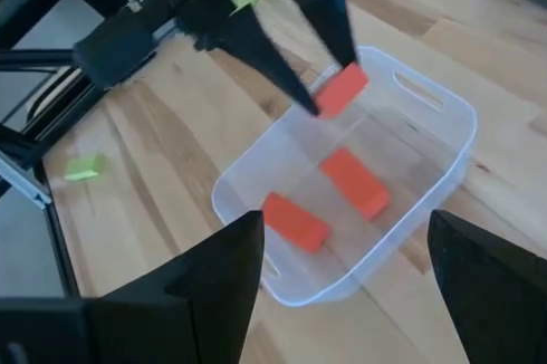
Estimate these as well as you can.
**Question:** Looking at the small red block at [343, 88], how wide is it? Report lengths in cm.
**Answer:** 1.7 cm.

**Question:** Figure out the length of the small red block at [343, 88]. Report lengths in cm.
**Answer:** 3.2 cm.

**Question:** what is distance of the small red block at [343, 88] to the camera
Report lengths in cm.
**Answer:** 20.0 cm.

